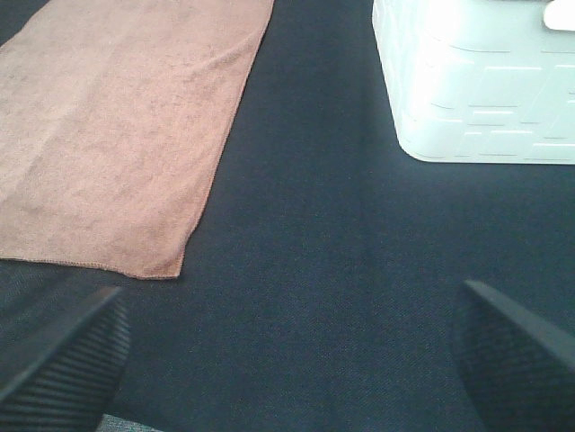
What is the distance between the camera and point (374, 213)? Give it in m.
0.435 m
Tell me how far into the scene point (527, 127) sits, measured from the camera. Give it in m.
0.434 m
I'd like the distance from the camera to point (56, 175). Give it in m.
0.456 m
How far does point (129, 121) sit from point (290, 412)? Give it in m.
0.353 m
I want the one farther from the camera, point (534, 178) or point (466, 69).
point (534, 178)
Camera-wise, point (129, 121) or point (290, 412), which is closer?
point (290, 412)
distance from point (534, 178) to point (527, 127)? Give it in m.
0.063 m
